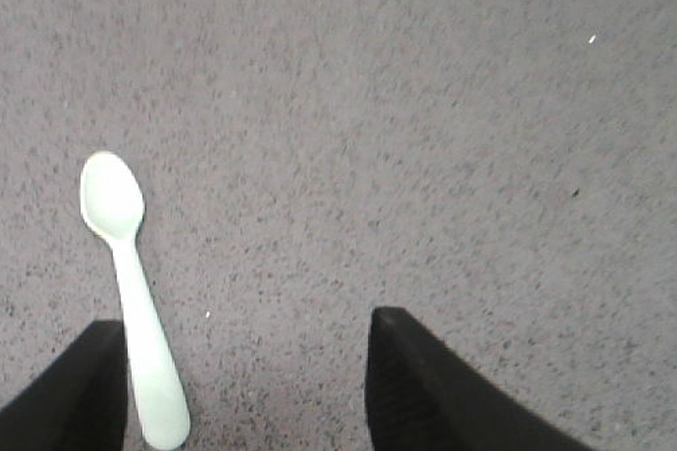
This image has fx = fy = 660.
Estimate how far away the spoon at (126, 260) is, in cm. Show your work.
True size ~ 16.6 cm
Edge pixels: (99, 152), (173, 448)
Size in the image = sqrt((173 - 99)**2 + (448 - 152)**2) = 305 px
Distance from the camera = focal length * true size / size in the image = 660 * 16.6 / 305 = 35.9 cm
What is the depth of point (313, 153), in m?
0.391
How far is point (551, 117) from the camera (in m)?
0.427
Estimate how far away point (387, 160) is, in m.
0.391
